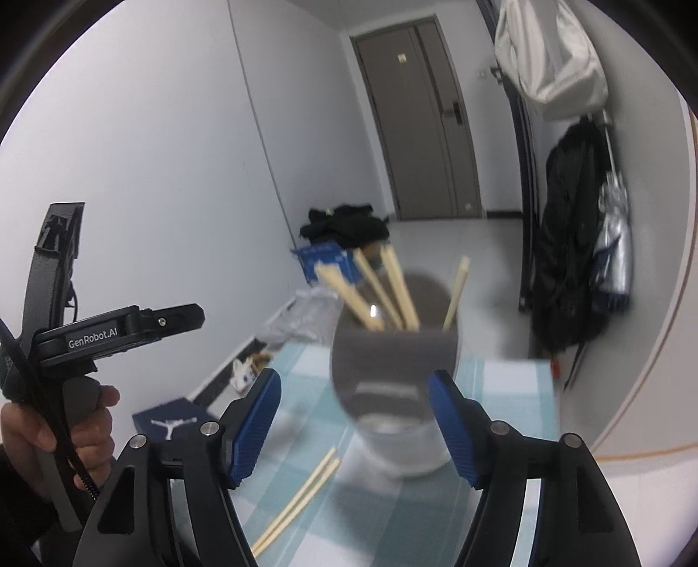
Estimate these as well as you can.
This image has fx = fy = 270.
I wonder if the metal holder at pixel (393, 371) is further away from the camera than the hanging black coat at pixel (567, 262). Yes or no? No
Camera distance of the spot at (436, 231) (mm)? 2092 mm
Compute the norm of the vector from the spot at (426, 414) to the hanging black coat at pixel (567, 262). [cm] 39.7 cm
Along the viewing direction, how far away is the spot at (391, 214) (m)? 2.574 m
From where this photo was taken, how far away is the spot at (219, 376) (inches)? 39.6 in
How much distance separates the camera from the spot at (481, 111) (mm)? 1650 mm
